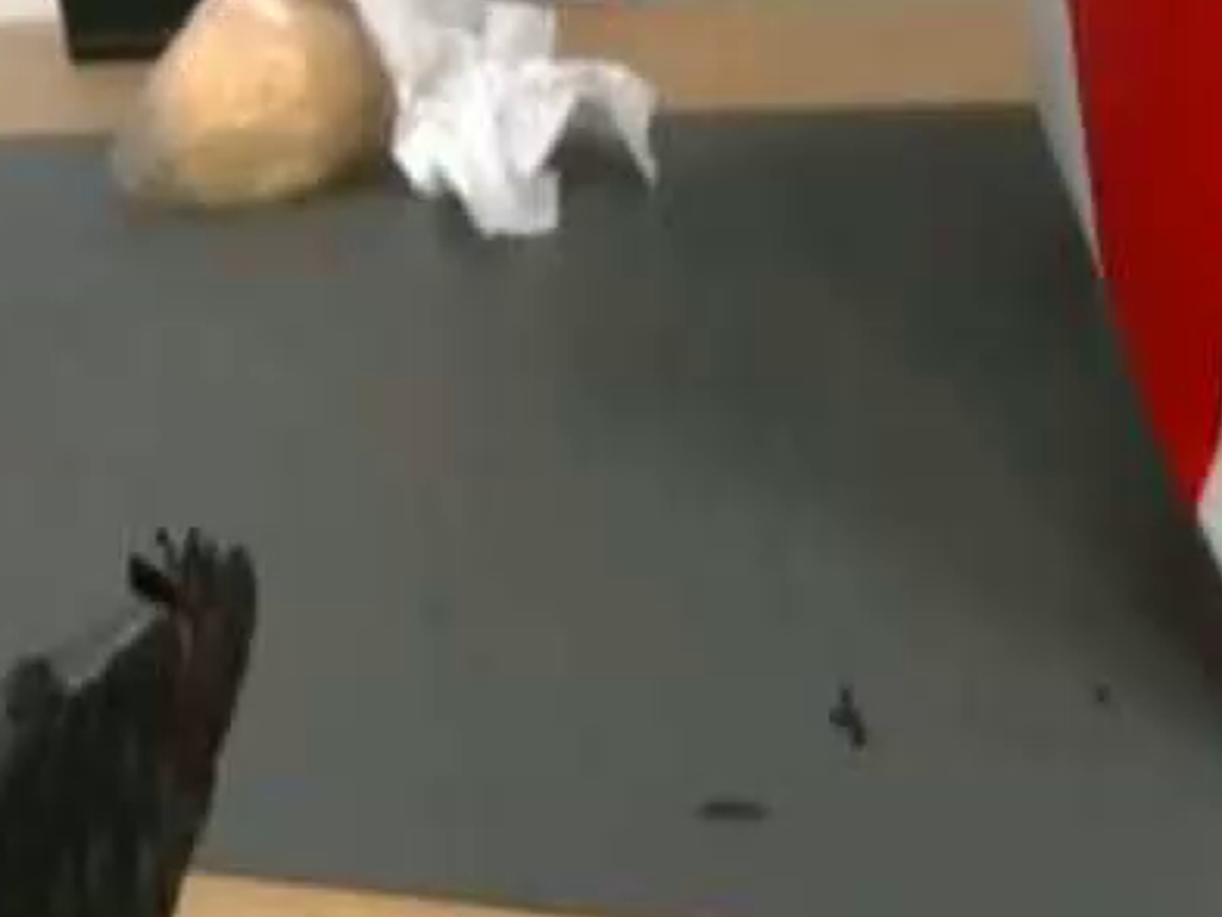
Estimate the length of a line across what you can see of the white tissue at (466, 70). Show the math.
True size ~ 6.8 cm
Endpoints: (403, 169), (512, 1)
Size in pixels = sqrt((512 - 403)**2 + (169 - 1)**2) = 200 px
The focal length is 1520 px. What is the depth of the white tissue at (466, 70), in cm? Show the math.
Depth = focal length * true size / size in pixels = 1520 * 6.8 / 200 = 51.7 cm
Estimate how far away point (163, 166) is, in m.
0.536
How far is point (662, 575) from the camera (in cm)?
33.1
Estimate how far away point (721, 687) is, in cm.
29.3
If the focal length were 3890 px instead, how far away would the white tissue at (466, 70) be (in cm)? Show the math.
Depth = focal length * true size / size in pixels = 3890 * 6.8 / 200 = 132.3 cm
